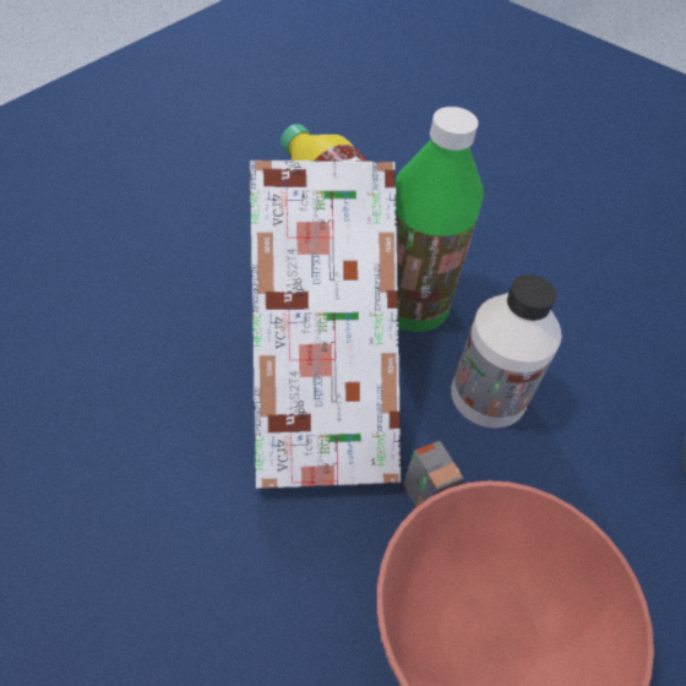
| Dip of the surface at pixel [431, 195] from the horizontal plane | 62 degrees |
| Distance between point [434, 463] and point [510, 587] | 9.5 centimeters |
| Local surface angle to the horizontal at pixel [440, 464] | 0 degrees |
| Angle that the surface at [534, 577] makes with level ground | 38 degrees |
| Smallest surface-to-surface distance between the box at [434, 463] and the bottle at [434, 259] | 13.5 centimeters |
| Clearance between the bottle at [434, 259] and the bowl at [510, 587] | 17.0 centimeters |
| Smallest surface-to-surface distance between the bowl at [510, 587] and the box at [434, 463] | 0.6 centimeters |
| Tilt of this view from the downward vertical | 38 degrees |
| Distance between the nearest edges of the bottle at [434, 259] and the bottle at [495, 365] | 4.6 centimeters |
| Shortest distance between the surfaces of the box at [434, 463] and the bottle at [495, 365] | 6.1 centimeters |
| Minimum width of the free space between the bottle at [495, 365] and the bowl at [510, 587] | 7.8 centimeters |
